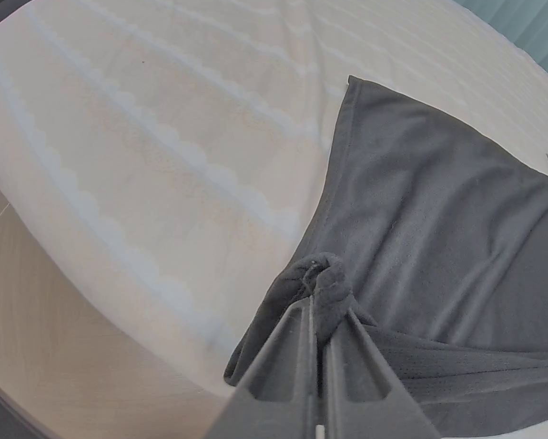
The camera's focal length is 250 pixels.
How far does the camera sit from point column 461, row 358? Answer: 12.9 cm, roughly.
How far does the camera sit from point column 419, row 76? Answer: 27.3 cm, roughly.
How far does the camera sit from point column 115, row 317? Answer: 14.2 cm, roughly.
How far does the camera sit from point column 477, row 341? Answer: 13.8 cm, roughly.
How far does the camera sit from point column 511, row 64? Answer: 44.1 cm, roughly.
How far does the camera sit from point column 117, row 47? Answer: 20.9 cm, roughly.
